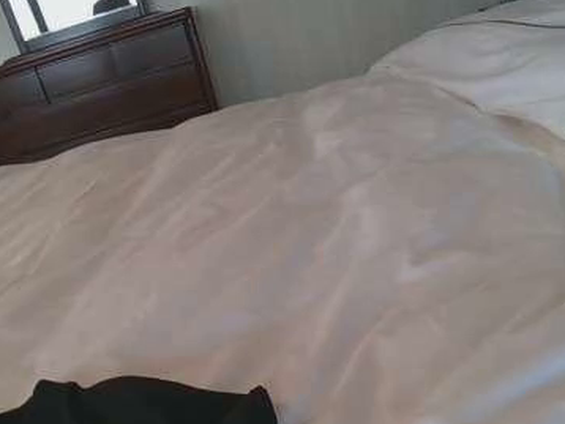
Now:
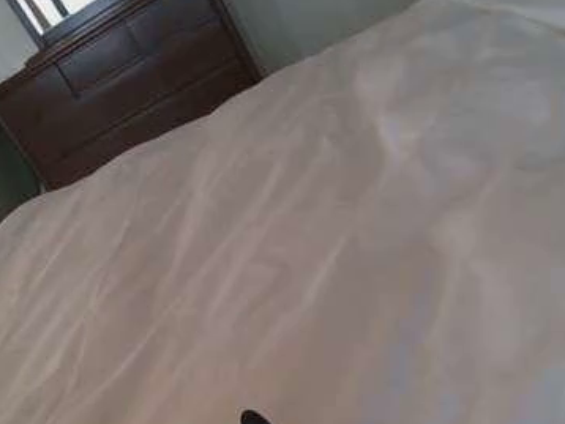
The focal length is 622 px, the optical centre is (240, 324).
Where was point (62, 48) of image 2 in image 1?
[43, 55]
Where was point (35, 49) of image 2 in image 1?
[17, 52]
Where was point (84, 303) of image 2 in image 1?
[48, 226]
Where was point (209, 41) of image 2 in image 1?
[182, 81]
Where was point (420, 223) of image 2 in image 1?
[330, 189]
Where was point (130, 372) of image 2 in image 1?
[85, 264]
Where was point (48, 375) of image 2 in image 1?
[10, 266]
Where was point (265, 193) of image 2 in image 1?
[216, 170]
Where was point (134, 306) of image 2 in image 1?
[93, 229]
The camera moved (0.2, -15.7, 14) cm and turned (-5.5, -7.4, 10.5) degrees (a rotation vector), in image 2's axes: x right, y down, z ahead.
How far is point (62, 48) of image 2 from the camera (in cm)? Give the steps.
Match in image 1: (43, 55)
Lens distortion: small
Corrected for the turn = (43, 55) rotated by (5.5, 7.4, -10.5) degrees = (71, 27)
Parallax in y = 27 - 48 = -21 px
Pixels from centre = 27 - 324 = -297 px
Depth = (focal length * move down - pixels from centre * move ahead) / parallax = (622 * (-15.7) - (-297) * 14) / (-21) = (-9765.4 - (-4158)) / (-21) = -5607.4 / (-21) = 267.0 cm
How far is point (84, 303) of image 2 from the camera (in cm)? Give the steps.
Match in image 1: (48, 226)
Lens distortion: small
Corrected for the turn = (48, 226) rotated by (5.5, 7.4, -10.5) degrees = (111, 197)
Parallax in y = 197 - 303 = -106 px
Pixels from centre = 197 - 324 = -127 px
Depth = (focal length * move down - pixels from centre * move ahead) / parallax = (622 * (-15.7) - (-127) * 14) / (-106) = (-9765.4 - (-1778)) / (-106) = -7987.4 / (-106) = 75.4 cm
